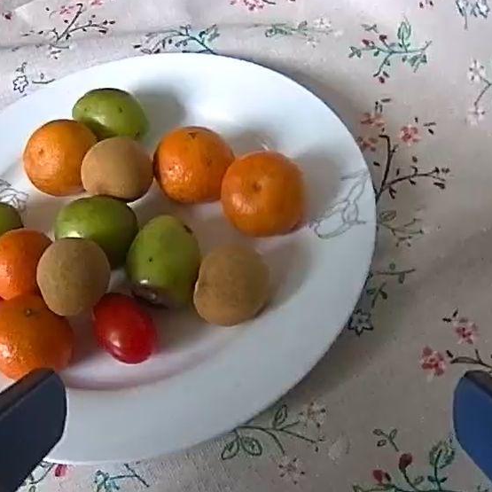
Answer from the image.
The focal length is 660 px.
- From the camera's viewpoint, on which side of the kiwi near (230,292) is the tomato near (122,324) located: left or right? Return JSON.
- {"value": "left"}
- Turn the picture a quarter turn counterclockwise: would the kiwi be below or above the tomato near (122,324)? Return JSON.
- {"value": "above"}
